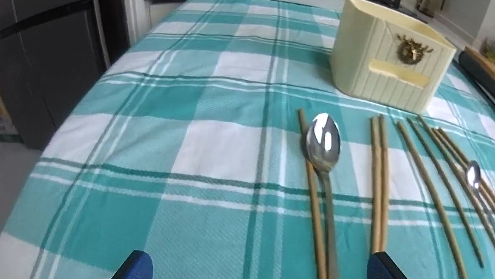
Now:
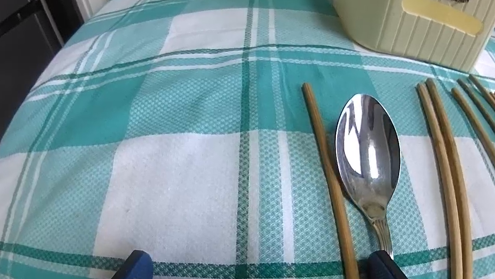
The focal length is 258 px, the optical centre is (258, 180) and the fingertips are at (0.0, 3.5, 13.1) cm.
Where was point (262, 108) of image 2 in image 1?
[274, 117]
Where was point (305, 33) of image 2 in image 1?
[306, 78]
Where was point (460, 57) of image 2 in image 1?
[411, 102]
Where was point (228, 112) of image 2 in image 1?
[255, 117]
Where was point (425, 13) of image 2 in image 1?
[385, 72]
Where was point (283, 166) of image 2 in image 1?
[283, 146]
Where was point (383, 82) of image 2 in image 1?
[348, 114]
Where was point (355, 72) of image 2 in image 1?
[332, 106]
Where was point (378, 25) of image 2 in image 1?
[352, 78]
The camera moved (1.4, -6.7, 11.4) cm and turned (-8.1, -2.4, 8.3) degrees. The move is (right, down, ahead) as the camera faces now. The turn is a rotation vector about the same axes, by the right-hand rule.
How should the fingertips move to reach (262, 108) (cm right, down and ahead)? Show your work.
Match in image 1: (274, 117)
Lens distortion: small
With the camera's turn undone = (274, 117) rotated by (8.1, 2.4, -8.3) degrees = (273, 74)
Parallax in y = 74 − 108 = -34 px
Pixels from centre = 74 − 180 = -106 px
Depth = (focal length × move down − pixels from centre × move ahead) / parallax = (258 × (-6.7) − (-106) × 11.4) / (-34) = (-1728.6 − (-1208.4)) / (-34) = -520.2 / (-34) = 15.3 cm
Right of the camera = (x − centre x) × depth / focal length = (262 − 258) × 15.3 / 258 = 0.2 cm
Down from the camera = (y − centre y) × depth / focal length = (108 − 180) × 15.3 / 258 = -4.3 cm
Offset = (right, down, depth) − fingertips = (0.2, -4.3, 15.3) − (0.0, 3.5, 13.1) = (0.2, -7.8, 2.2) cm
Between the fingers? no
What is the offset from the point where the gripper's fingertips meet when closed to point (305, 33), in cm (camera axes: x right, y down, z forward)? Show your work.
Match in image 1: (306, 78)
Lens distortion: too large to triangulate
Depth by eye ≈ 20.8 cm
Right of the camera ≈ 4.3 cm
Down from the camera ≈ -13.6 cm
Offset = (right, down, depth) − fingertips = (4.3, -13.6, 20.8) − (0.0, 3.5, 13.1) = (4.3, -17.1, 7.7) cm
Between the fingers? no
